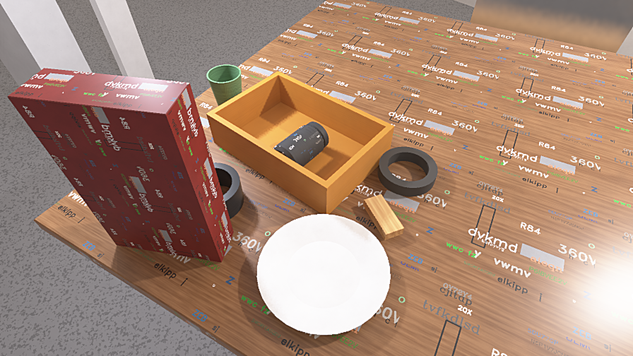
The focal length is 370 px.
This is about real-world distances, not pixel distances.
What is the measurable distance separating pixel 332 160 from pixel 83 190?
41.7 centimetres

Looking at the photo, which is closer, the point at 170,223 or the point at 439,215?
the point at 170,223

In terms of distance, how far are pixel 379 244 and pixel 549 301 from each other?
25.3cm

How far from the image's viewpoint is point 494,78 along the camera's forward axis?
927 millimetres

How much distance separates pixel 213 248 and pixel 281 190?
0.178m

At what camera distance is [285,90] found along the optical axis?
81.9cm

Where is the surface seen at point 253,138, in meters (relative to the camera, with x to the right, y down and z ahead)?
(-0.114, -0.070, 0.662)

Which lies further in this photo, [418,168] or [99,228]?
[418,168]

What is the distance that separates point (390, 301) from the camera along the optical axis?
531mm

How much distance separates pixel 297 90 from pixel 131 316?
3.674ft

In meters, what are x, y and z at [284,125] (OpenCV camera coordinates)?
(-0.070, -0.114, 0.800)

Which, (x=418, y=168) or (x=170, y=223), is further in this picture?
(x=418, y=168)

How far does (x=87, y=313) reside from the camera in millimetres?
1382

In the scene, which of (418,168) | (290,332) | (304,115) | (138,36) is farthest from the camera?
(138,36)

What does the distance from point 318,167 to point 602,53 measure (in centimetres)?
89.7

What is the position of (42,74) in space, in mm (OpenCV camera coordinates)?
(-310, -117, 416)

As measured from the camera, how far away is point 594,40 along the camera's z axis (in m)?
1.622

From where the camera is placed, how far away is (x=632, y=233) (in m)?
0.610

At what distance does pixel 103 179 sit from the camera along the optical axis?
466 millimetres

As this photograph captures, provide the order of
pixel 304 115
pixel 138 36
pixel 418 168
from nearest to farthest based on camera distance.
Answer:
pixel 418 168
pixel 304 115
pixel 138 36

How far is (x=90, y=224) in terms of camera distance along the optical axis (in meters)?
0.626

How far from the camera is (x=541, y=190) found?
2.214ft

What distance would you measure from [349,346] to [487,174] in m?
0.422
